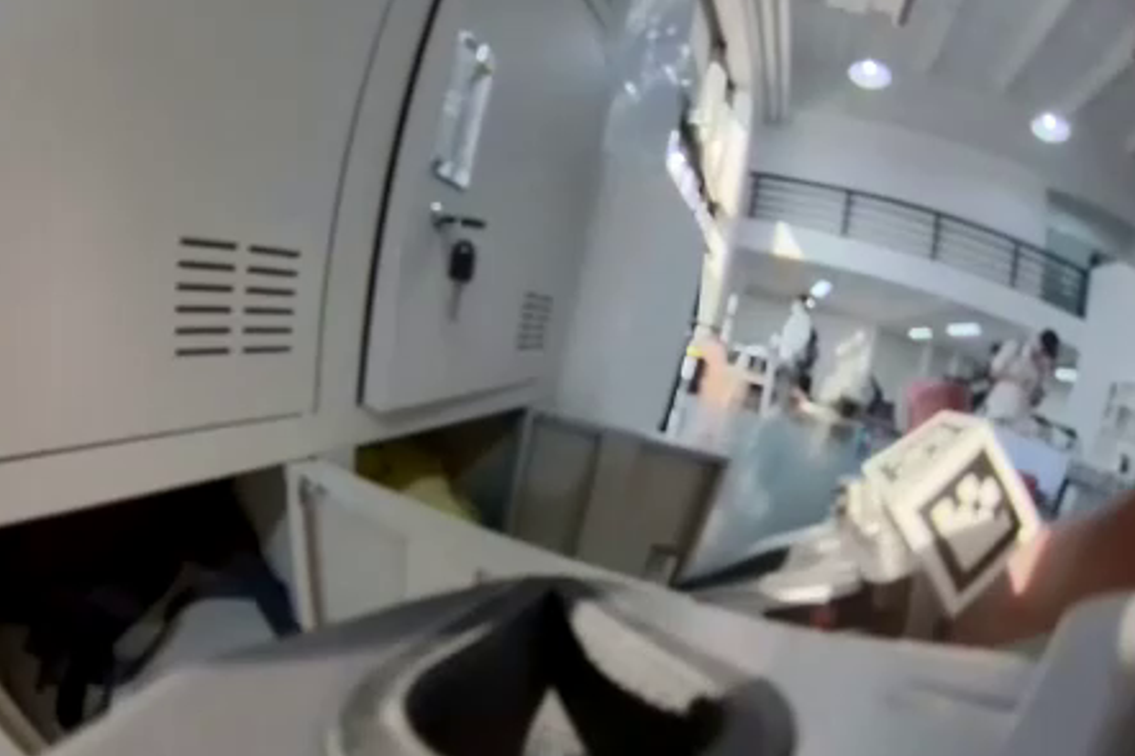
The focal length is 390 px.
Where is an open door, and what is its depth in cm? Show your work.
Pixel: (608, 490)
Opposite edges: (513, 470), (704, 523)
Size in pixels = sqrt((704 - 513)^2 + (523 - 470)^2) = 198 px
Actual size: about 25.0 cm
Depth = focal length * actual size / size in pixels = 390 * 25.0 / 198 = 49.2 cm
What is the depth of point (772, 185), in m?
4.850
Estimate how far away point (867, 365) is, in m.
4.504
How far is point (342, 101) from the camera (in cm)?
18.4
